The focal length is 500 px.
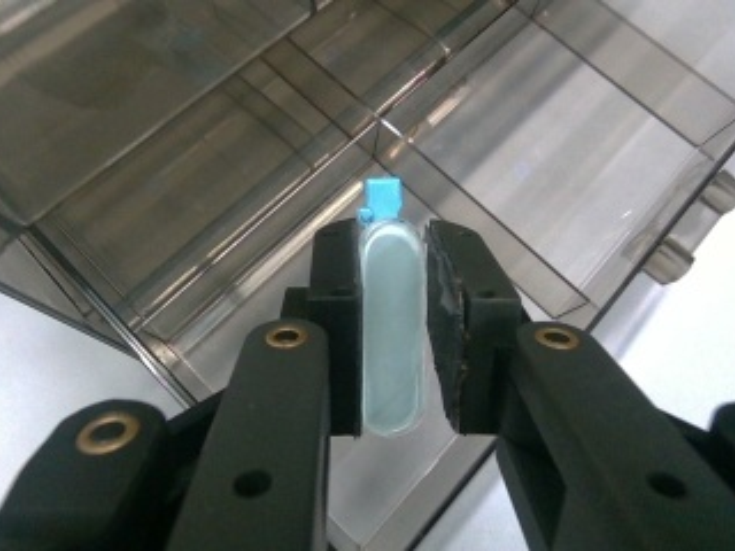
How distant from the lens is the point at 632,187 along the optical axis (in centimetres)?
17.6

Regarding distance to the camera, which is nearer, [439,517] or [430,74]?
[439,517]

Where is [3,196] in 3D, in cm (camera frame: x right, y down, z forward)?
(-5.9, -1.3, 7.9)

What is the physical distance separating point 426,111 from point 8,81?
14.2 centimetres

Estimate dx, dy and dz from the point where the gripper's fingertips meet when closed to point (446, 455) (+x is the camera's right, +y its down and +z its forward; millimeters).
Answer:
(19, 56, 35)

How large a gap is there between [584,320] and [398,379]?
0.085m

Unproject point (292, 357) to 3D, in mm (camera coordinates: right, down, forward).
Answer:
(-11, 12, 73)

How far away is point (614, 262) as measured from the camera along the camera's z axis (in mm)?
165

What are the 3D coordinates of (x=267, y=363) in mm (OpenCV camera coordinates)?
(-14, 13, 71)

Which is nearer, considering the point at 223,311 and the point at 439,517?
the point at 439,517

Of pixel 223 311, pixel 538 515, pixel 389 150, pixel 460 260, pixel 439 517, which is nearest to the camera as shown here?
pixel 538 515

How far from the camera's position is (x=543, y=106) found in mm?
188

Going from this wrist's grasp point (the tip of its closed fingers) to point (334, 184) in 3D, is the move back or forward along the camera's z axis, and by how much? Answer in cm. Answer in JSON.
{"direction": "forward", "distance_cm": 6.6}

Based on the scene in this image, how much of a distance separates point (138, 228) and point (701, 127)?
0.676 ft

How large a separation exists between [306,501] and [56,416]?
0.424 ft

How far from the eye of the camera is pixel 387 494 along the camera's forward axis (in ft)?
0.455

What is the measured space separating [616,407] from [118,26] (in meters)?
0.091

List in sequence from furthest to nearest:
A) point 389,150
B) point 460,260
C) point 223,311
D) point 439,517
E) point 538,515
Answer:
1. point 389,150
2. point 223,311
3. point 439,517
4. point 460,260
5. point 538,515

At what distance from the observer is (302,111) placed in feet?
0.608

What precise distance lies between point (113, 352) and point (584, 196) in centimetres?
16.4

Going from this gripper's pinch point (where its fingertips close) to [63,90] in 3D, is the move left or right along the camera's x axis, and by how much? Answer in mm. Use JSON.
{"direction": "left", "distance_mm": 51}

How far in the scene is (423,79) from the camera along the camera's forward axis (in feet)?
0.628

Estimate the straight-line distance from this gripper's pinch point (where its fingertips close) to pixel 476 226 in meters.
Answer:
0.071

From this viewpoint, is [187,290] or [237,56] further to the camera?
[187,290]

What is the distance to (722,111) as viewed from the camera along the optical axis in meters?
0.188

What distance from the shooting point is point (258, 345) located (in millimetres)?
75

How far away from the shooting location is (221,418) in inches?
2.39
